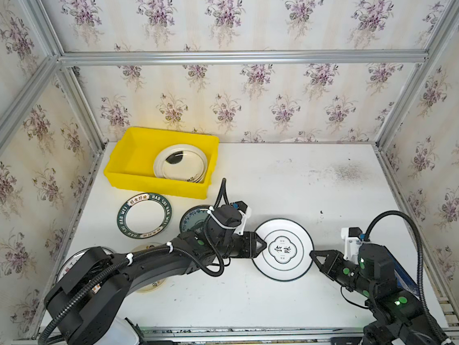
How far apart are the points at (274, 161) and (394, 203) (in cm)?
46.1
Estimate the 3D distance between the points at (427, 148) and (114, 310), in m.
1.073
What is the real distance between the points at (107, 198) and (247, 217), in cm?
54.1
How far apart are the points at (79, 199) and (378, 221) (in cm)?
99.8
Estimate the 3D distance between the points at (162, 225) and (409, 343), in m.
0.720
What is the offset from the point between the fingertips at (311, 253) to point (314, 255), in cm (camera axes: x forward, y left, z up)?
-1.3, -0.4, -0.2
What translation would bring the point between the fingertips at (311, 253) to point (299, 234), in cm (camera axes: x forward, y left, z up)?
3.5, 2.4, 4.3
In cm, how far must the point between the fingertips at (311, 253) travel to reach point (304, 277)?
7.1
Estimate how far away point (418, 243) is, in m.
0.593
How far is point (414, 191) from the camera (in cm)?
109.6
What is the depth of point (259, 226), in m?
0.859
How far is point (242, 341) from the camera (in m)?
0.774
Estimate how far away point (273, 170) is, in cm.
115.0
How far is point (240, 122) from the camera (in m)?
1.217
